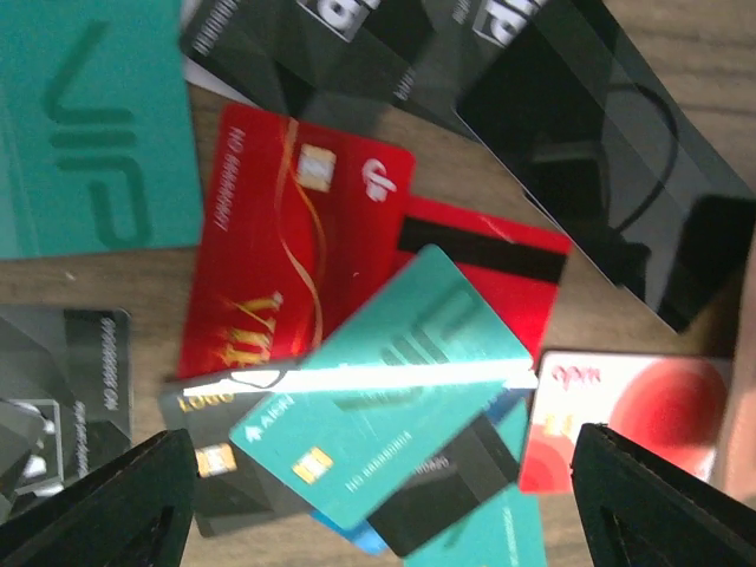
Is it wrong to say the blue card located at <502, 534> isn't to the left of the teal card located at <345, 443>? -> no
From the camera's view, which way, right or left, would the blue card located at <502, 534> need to slide to meet the gripper? -> left
If a divider is placed between the teal card located at <345, 443> and the black VIP card located at <571, 106>, on which side of it in the image does the teal card located at <345, 443> end up, right or left? -> left
